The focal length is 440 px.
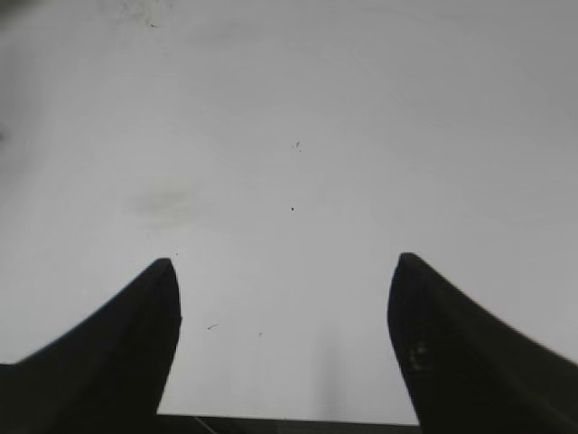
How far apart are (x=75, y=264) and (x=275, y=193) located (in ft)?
0.486

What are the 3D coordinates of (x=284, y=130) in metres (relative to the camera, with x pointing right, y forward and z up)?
(-0.006, 0.350, 0.055)

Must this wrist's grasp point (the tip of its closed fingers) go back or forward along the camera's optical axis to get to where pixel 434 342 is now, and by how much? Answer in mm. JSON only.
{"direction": "back", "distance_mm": 29}

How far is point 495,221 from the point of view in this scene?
32.4cm

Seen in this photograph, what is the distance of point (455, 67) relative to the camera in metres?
0.373

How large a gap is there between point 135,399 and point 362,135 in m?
0.290

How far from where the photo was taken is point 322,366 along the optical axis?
0.937ft

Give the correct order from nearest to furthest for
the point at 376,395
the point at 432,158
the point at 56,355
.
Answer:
1. the point at 56,355
2. the point at 376,395
3. the point at 432,158

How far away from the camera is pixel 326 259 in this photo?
0.313 m

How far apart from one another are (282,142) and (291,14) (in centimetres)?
12.7

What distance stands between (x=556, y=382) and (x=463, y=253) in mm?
263

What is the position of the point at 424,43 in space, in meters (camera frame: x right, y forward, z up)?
(0.115, 0.382, 0.134)

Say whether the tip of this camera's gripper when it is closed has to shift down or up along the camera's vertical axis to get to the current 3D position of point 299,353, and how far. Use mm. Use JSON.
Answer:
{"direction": "down", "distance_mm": 74}

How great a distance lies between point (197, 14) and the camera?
391 millimetres

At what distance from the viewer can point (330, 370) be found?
0.285 m

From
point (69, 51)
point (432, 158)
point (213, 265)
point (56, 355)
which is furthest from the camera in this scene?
point (69, 51)

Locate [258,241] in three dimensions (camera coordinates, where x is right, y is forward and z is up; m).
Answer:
(-0.023, 0.317, -0.030)

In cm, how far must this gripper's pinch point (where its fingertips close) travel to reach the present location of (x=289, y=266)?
19.1

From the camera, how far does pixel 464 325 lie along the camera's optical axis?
8.4cm

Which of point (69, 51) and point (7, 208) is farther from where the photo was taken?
point (69, 51)

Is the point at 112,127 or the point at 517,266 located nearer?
the point at 517,266

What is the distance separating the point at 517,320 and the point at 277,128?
21.8cm

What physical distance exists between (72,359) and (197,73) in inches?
12.82

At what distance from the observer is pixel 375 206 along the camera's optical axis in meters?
0.328

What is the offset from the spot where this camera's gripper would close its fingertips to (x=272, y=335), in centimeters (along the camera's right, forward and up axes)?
(-1.1, 17.2, -6.4)

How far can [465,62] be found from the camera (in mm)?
375

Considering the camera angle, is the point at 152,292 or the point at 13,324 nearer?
the point at 152,292
